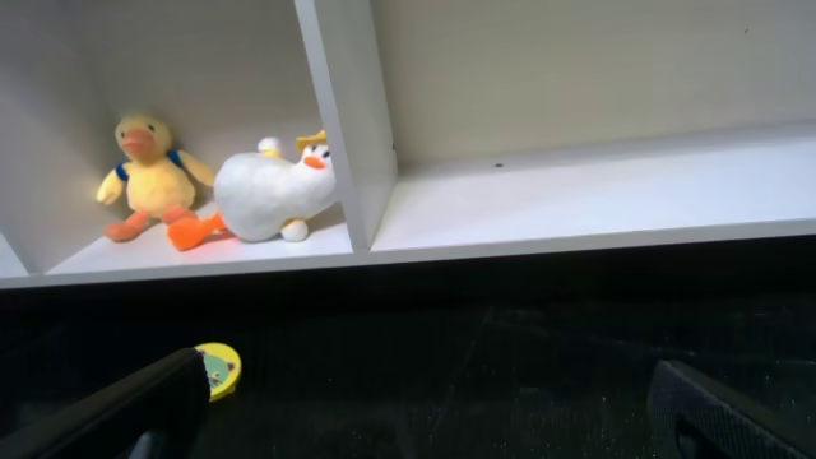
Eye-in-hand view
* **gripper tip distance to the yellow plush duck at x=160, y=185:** 42 cm.
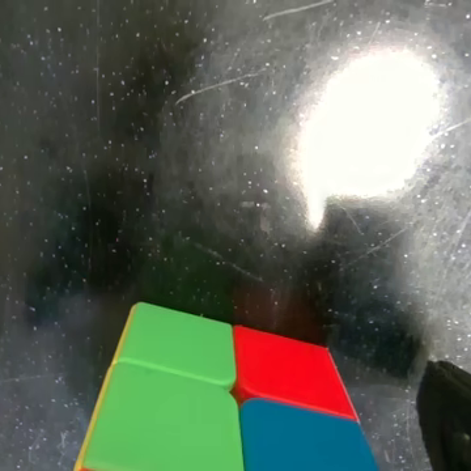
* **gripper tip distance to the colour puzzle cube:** 2 cm.
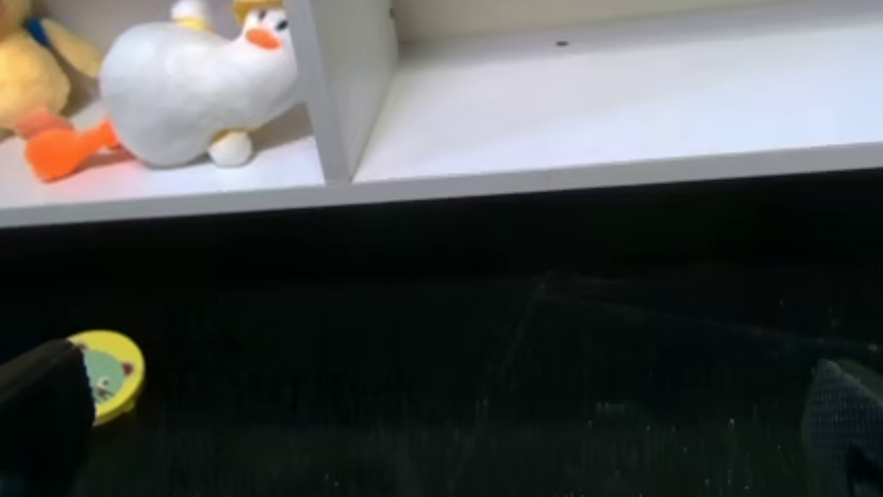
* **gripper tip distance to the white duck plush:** 27 cm.
